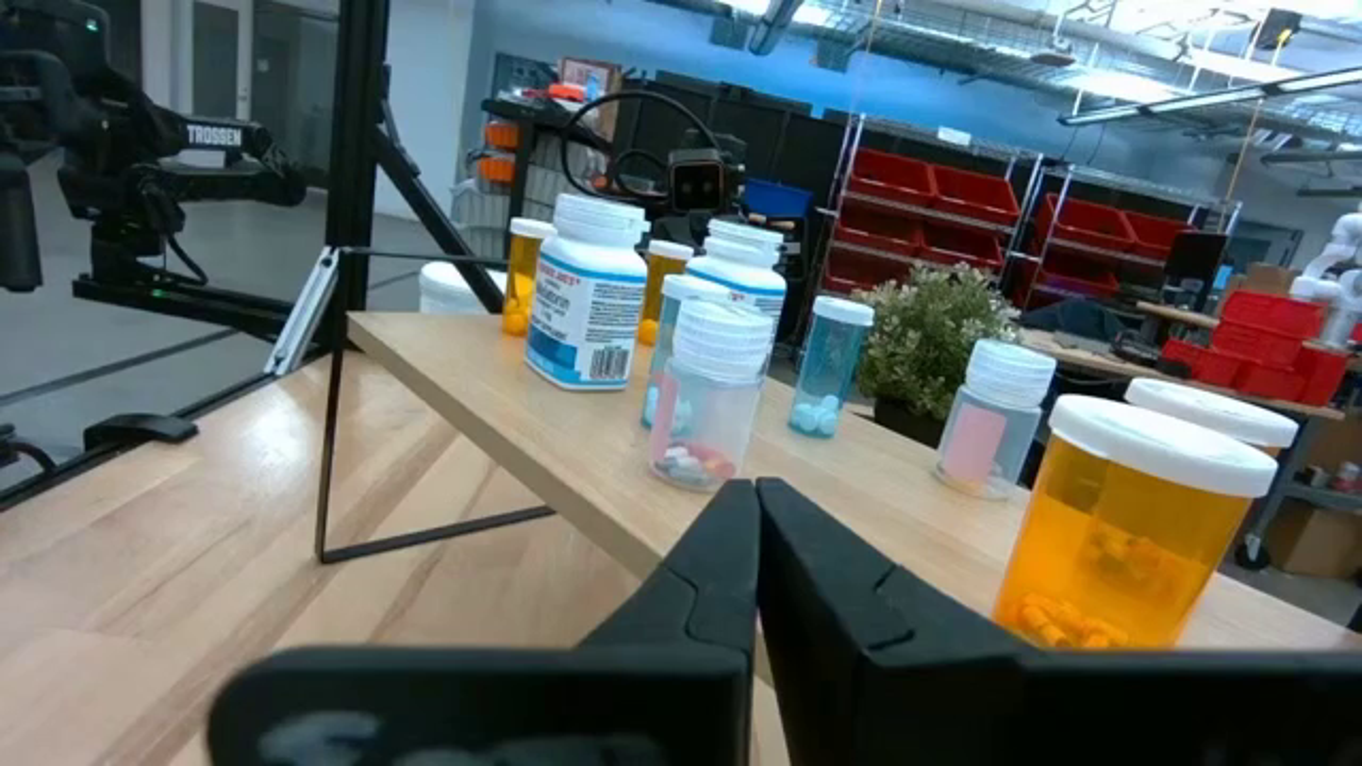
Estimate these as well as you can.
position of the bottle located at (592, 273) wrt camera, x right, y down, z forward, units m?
-0.038, -0.047, 0.288
